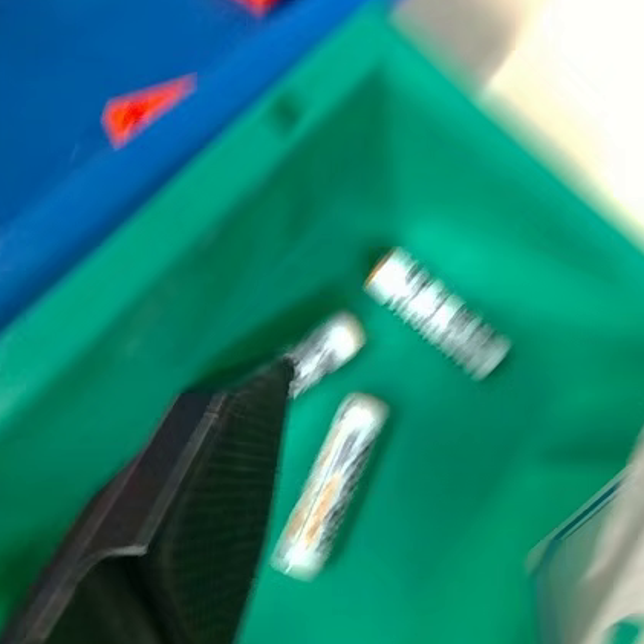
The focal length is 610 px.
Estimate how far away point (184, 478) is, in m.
0.061
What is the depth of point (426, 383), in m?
0.190
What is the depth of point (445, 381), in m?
0.192
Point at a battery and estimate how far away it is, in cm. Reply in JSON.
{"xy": [398, 282], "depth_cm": 19.1}
